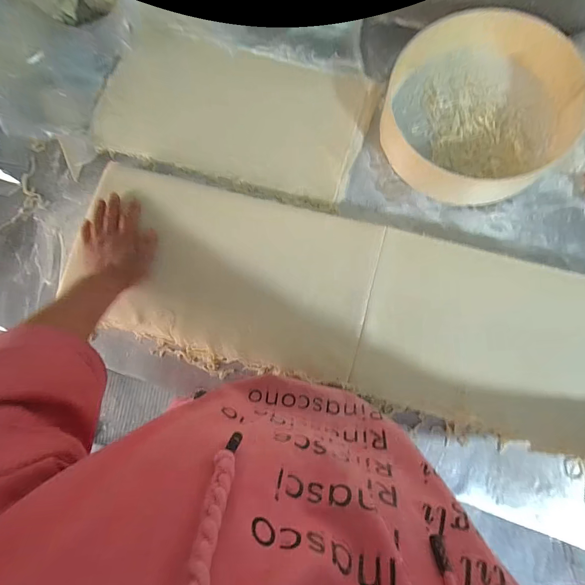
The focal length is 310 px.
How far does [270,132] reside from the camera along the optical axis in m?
0.57

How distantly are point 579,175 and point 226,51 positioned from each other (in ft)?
2.16

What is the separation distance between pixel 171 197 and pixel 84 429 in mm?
356

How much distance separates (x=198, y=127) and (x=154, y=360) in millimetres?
428

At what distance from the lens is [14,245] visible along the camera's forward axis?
0.55 m

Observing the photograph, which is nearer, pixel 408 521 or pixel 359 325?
pixel 408 521

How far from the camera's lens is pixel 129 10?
574 mm

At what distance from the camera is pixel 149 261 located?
1.552ft

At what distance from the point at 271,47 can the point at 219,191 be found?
1.011 feet

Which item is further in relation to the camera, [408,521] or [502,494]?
[502,494]

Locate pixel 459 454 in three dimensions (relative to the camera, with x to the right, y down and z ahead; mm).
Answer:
(253, 245, 473)

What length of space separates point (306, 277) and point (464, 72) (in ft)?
1.51

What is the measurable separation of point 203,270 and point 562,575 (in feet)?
4.99

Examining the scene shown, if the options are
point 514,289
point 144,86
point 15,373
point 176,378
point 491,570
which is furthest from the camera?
point 144,86

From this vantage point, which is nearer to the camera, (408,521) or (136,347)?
(408,521)

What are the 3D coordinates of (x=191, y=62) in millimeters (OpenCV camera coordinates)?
(-189, -430, 587)

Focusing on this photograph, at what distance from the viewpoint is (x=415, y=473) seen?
0.845 ft

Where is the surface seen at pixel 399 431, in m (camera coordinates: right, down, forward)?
(0.105, 0.136, 0.308)

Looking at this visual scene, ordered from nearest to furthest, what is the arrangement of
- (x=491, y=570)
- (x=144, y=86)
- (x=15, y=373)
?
(x=491, y=570) < (x=15, y=373) < (x=144, y=86)

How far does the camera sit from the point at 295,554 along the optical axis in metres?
0.17

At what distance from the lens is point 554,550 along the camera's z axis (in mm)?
1064

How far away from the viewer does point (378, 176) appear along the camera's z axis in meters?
0.55

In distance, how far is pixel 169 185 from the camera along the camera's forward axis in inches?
21.00
